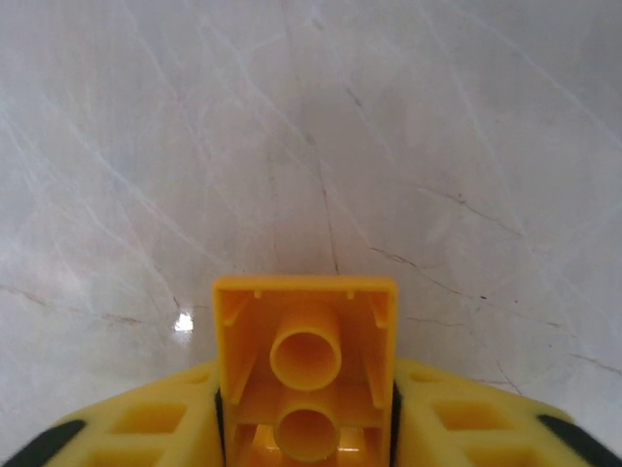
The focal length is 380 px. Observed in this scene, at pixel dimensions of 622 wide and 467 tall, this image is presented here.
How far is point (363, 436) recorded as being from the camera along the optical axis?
0.08 m

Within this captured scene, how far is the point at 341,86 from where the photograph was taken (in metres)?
0.08

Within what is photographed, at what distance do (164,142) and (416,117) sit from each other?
0.179 ft

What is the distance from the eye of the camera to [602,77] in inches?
2.99

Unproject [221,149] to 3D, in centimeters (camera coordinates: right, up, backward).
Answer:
(-1.8, 1.9, -8.4)

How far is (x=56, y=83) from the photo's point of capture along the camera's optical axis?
82 millimetres

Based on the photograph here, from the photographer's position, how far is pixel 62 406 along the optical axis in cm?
10.1

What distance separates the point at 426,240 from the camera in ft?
0.28

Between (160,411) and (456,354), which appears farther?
(456,354)

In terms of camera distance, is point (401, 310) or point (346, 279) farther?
point (401, 310)

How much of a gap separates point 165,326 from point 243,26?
7.1 centimetres

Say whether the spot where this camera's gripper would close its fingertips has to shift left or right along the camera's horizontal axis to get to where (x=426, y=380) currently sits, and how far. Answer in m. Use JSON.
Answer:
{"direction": "right", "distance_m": 0.024}

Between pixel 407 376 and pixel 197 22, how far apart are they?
0.277 ft

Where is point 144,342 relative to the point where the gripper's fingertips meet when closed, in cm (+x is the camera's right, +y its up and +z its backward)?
(-4.1, 0.8, -0.2)

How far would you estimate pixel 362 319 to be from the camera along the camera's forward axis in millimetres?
75

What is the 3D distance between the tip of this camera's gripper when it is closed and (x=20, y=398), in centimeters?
7.8

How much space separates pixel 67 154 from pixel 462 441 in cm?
9.6

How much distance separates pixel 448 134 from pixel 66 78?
8.3 centimetres

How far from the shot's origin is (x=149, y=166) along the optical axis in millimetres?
85

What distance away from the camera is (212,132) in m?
0.08

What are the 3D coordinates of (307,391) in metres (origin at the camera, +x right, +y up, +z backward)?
(0.000, -0.029, -0.071)

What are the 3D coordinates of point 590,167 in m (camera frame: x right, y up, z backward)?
(0.060, 0.014, -0.080)

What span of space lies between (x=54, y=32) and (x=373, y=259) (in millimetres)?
84
